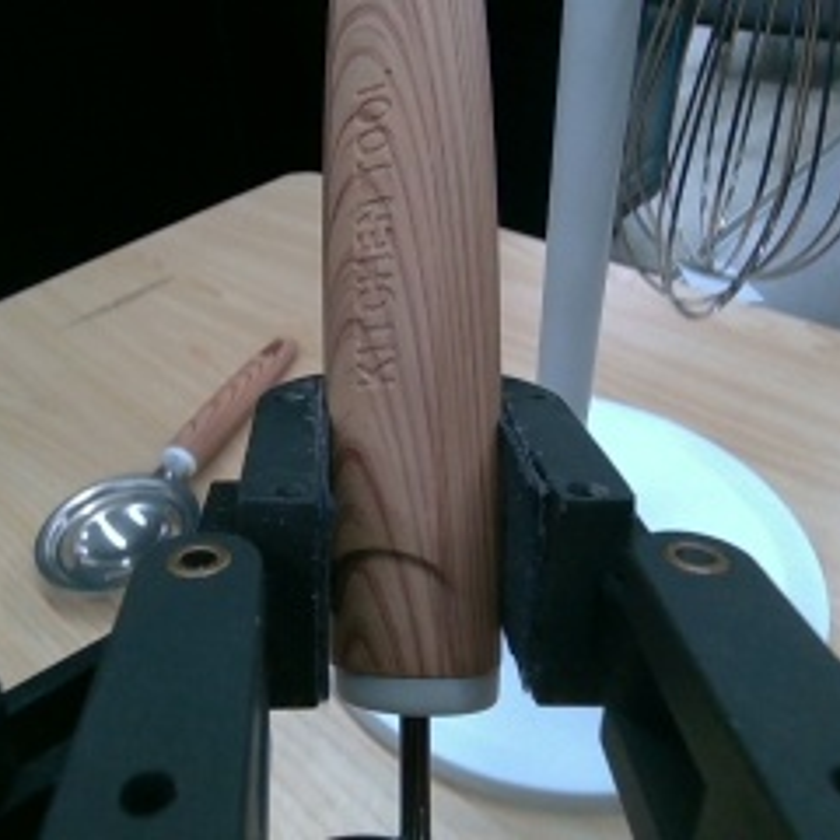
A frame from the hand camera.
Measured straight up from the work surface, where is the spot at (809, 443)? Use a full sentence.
Measured up from the work surface, the spot at (809, 443) is at 0.000 meters.
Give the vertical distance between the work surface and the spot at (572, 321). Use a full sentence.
The spot at (572, 321) is 0.123 meters above the work surface.
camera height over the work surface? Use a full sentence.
The camera is 0.255 meters above the work surface.
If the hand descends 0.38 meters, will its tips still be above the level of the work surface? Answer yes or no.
no
